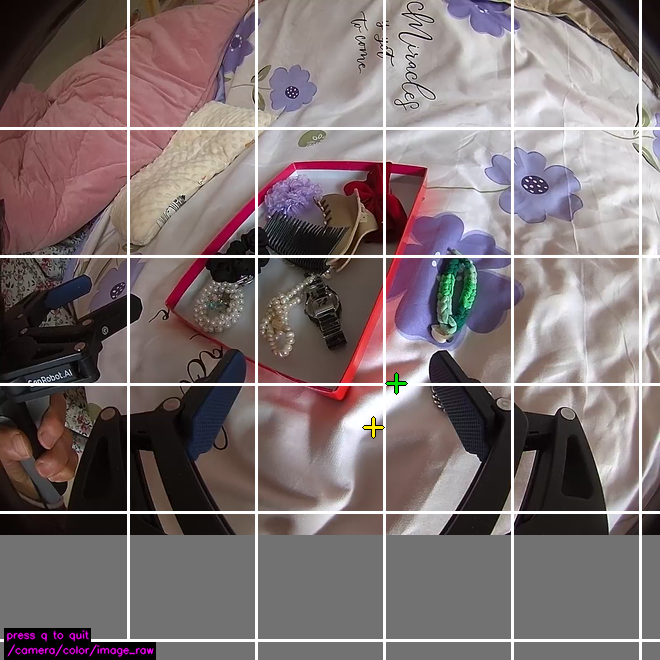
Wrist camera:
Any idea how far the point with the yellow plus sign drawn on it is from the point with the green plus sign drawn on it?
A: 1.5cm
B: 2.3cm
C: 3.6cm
C
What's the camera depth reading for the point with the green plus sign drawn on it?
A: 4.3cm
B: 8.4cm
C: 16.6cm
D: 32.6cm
C
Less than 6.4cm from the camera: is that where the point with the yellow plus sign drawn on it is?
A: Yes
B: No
B
